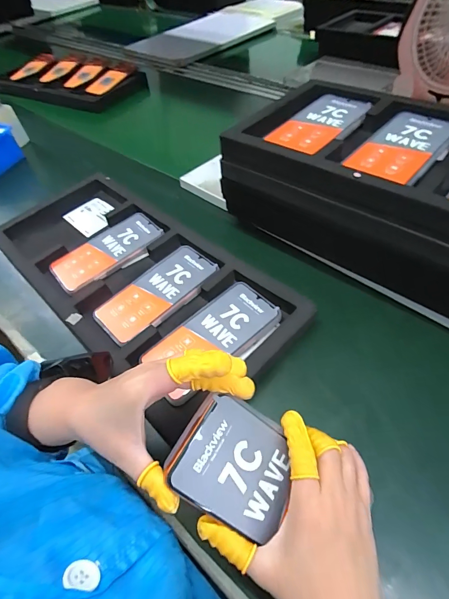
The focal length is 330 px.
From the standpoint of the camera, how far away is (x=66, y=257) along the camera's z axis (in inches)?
19.75

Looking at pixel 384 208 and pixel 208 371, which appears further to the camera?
pixel 384 208

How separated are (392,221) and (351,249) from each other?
0.069m

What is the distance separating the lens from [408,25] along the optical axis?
26.72 inches

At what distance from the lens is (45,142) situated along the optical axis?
788mm

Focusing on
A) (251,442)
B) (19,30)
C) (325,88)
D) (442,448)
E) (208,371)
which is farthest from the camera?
(19,30)

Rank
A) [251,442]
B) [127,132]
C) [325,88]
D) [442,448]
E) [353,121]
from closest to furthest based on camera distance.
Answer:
[251,442] → [442,448] → [353,121] → [325,88] → [127,132]

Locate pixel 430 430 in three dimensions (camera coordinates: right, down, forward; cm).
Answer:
(21.0, 13.3, 33.4)

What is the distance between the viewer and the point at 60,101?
0.926 m

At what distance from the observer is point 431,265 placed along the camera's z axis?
34.4 centimetres

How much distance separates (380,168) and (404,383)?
239 mm

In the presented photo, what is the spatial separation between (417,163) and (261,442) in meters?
0.339

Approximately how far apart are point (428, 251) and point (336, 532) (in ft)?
0.884

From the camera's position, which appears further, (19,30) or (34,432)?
(19,30)

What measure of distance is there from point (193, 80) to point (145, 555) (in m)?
1.151

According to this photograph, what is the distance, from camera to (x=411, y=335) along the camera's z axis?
1.282 ft

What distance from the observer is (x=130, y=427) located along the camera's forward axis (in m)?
0.227

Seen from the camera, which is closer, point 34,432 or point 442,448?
point 34,432

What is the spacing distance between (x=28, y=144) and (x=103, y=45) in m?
0.743

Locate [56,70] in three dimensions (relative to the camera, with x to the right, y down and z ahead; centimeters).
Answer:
(-51.3, -69.6, 103.3)

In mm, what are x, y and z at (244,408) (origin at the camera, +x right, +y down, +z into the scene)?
(15, 83, 248)

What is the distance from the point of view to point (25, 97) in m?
0.978

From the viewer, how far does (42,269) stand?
1.607 feet
